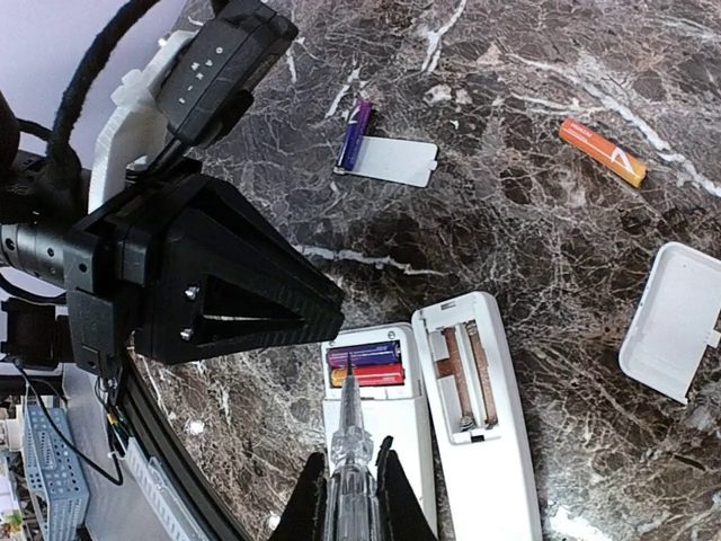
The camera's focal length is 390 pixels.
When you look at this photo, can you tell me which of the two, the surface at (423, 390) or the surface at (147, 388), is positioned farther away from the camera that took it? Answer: The surface at (147, 388), it's more distant.
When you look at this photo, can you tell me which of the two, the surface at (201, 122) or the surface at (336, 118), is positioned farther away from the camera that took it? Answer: The surface at (336, 118), it's more distant.
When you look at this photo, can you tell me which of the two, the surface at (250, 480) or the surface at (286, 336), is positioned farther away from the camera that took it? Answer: The surface at (250, 480), it's more distant.
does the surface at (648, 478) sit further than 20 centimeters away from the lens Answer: no
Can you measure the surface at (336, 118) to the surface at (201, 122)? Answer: Estimated: 13.7 centimeters.
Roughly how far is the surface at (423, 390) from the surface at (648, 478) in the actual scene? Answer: Roughly 11.4 centimeters.
